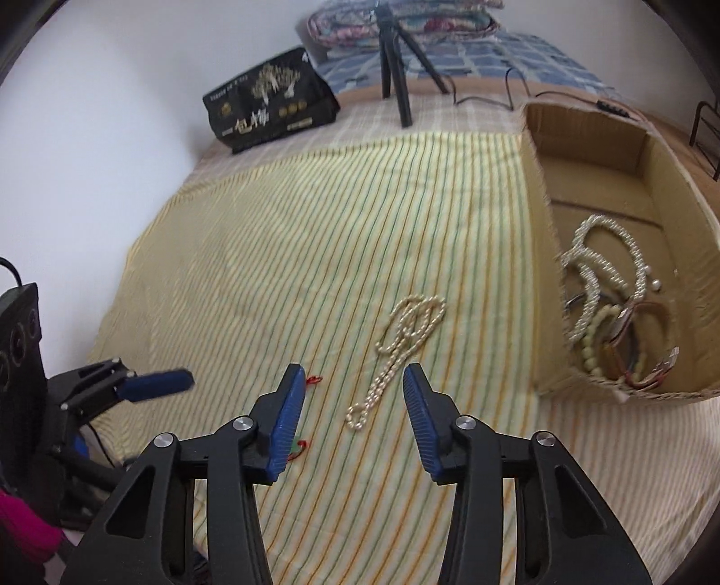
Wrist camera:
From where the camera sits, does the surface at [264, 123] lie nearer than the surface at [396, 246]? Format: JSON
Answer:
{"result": false}
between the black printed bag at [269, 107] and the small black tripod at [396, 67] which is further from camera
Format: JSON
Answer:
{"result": "black printed bag"}
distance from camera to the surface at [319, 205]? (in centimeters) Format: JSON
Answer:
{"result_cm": 28.0}
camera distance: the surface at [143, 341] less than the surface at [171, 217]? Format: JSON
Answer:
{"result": true}
